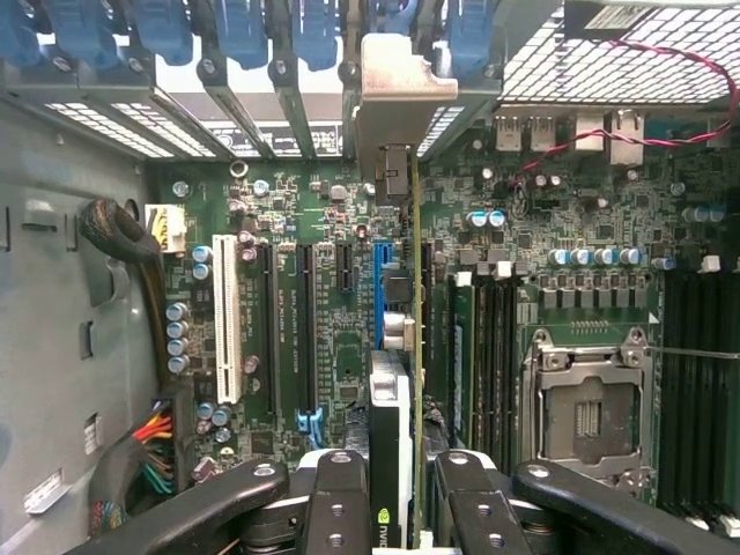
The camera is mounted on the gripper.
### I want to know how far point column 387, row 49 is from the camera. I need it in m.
0.114 meters

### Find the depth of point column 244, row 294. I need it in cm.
24.2 centimeters

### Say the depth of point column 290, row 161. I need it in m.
0.239 meters

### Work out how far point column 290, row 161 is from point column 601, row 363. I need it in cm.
20.2 centimeters

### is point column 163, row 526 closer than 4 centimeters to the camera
no

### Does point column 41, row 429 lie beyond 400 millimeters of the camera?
no

